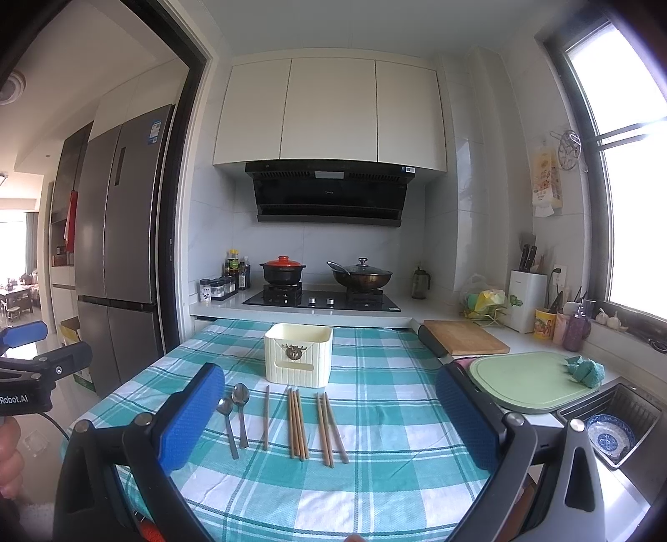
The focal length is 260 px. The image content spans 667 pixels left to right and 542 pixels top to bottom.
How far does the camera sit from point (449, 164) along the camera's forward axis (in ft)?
3.740

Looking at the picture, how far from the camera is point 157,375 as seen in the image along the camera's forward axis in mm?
558

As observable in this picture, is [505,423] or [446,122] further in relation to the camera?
[446,122]

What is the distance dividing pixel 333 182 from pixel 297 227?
1.287 ft

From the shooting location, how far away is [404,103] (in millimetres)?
1117

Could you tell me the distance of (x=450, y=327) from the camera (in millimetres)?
859

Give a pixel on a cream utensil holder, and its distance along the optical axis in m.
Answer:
(298, 352), 0.599 m

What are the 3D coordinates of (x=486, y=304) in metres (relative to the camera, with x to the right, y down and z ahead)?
(0.659, 0.068, 0.930)

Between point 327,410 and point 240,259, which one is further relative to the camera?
point 240,259

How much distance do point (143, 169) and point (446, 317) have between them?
1674 millimetres

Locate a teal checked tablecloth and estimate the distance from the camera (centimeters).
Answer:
(375, 459), 36.7 centimeters

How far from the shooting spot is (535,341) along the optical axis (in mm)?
732

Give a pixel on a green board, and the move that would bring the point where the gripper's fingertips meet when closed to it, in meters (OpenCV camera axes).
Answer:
(525,382), offset (0.467, 0.187, 0.316)

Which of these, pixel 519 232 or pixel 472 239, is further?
pixel 472 239

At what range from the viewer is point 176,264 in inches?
39.62

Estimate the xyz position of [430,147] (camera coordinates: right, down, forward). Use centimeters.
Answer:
(54.9, -75.6, 115.7)

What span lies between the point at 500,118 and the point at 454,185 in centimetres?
47.5

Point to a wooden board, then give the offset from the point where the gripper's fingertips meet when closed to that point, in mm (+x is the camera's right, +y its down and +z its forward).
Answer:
(465, 337), offset (457, 129, 636)

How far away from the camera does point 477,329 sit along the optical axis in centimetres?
84.1

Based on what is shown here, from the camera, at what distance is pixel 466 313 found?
1.069m

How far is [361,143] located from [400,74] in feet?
1.948

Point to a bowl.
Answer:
[609,434]
